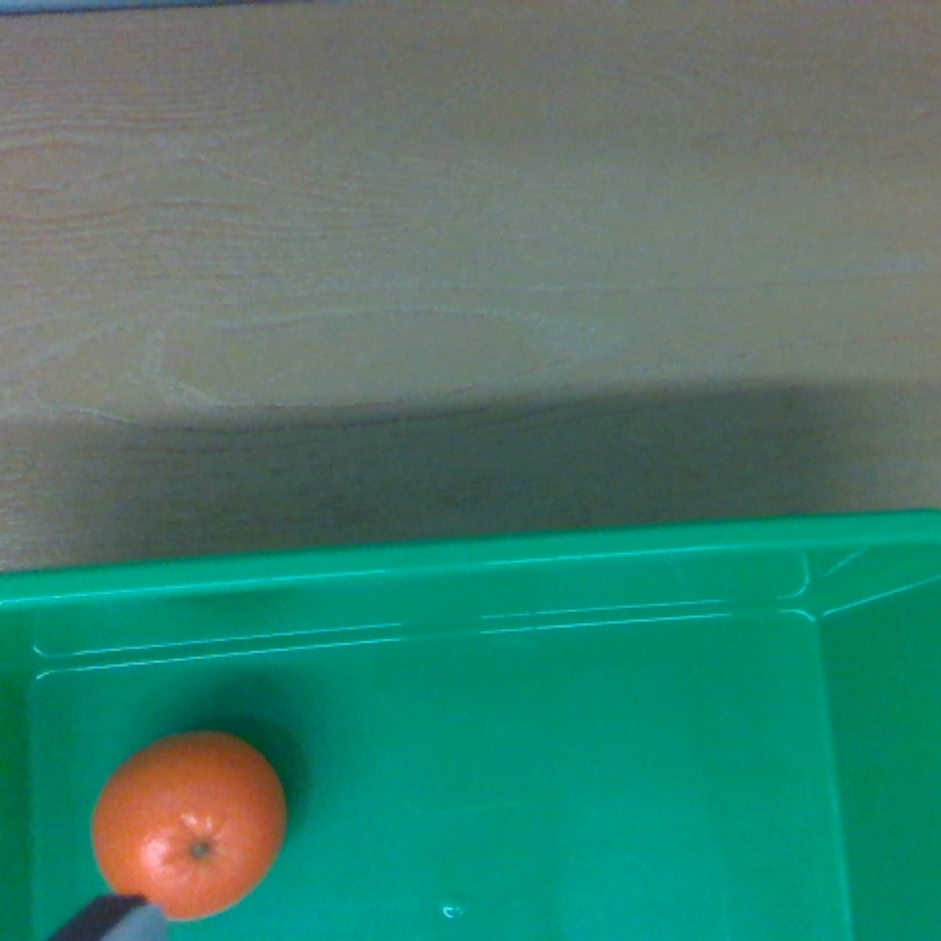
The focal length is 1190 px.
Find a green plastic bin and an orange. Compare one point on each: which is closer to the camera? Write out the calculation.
Green plastic bin: pixel (710, 730), depth ≈ 53.2 cm
Orange: pixel (189, 824), depth ≈ 44.4 cm
Comparison: 44.4 < 53.2
Closer to the camera: orange
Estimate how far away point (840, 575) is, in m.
0.489
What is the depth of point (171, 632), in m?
0.491
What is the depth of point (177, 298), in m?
0.538
